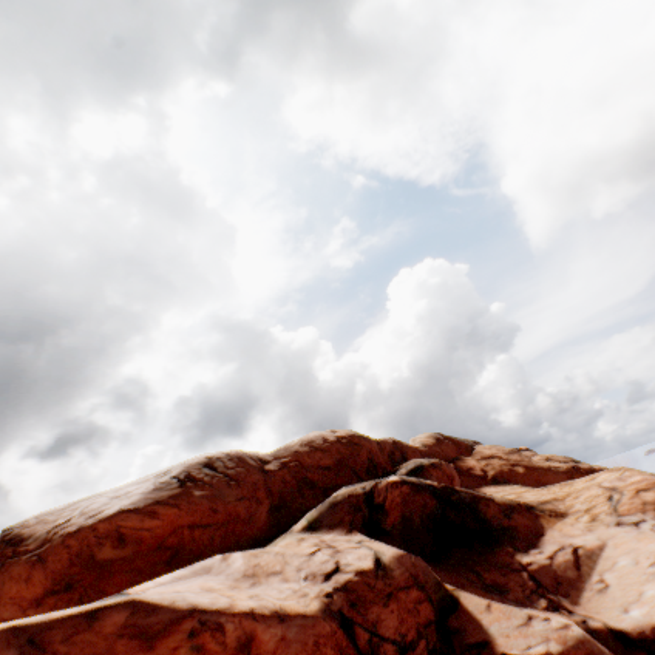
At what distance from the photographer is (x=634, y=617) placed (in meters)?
15.0

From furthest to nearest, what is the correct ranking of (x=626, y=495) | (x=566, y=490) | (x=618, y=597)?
(x=566, y=490), (x=626, y=495), (x=618, y=597)

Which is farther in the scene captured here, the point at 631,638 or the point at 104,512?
the point at 104,512

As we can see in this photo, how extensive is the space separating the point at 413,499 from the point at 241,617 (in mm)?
11297

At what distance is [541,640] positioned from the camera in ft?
44.7

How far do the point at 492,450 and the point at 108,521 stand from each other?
94.2 ft

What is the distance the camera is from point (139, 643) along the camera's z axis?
11867 millimetres

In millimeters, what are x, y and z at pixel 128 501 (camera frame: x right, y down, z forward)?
(-8592, 7976, 22537)

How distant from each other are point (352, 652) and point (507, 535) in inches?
417

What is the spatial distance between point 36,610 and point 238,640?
13300 mm

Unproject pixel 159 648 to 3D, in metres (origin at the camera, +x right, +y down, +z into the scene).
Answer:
(-3.90, 7.77, 11.96)

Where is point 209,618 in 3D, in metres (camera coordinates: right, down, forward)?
(-2.85, 7.38, 12.38)

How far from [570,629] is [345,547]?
8.03m

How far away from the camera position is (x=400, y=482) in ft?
73.0

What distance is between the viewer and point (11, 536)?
2372 centimetres

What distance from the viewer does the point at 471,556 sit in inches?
773

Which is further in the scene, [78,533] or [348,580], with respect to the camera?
[78,533]

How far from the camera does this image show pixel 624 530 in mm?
19598

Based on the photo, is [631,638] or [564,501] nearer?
[631,638]

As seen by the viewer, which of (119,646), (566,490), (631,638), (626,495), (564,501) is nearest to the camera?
(119,646)

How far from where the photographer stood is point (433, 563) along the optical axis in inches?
769

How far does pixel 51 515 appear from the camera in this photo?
80.2 feet

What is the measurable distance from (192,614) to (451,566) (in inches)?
434
